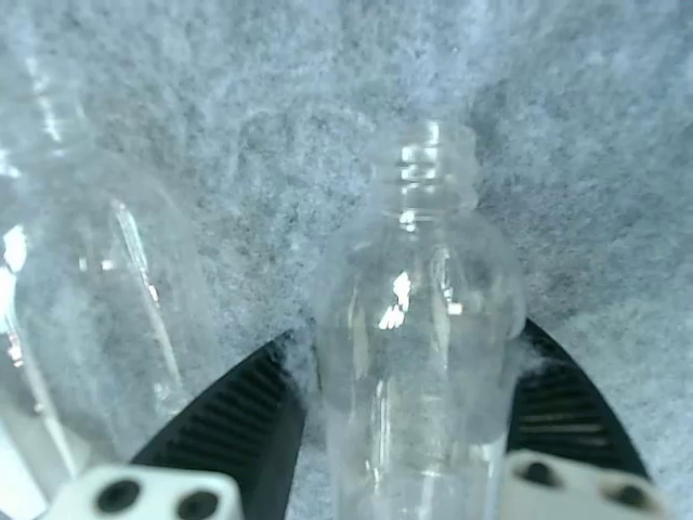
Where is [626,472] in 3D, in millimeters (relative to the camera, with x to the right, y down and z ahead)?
(43, 33, 75)

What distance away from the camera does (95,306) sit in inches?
4.56

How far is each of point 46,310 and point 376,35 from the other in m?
0.096

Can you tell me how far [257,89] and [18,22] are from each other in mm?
42

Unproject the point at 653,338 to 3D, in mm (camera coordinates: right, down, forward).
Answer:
(82, 21, 131)

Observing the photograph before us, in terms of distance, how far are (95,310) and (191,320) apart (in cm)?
2.2

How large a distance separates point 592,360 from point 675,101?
0.069 m

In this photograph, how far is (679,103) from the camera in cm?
9.9

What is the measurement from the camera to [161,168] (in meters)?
0.100

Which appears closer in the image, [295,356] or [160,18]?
[160,18]

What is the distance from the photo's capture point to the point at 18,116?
3.67 inches

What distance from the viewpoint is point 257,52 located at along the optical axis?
8.9 cm

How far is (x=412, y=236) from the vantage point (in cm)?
10.4

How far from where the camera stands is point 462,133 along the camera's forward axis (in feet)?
0.324

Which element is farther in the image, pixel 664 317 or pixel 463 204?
pixel 664 317

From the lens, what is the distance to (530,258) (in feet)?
0.379

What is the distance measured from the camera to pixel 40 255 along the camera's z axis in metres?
0.108

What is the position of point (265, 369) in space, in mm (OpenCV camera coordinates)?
(-18, 24, 108)

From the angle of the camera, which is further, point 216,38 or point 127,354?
point 127,354

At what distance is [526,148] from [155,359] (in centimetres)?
10.1

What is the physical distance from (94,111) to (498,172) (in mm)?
81
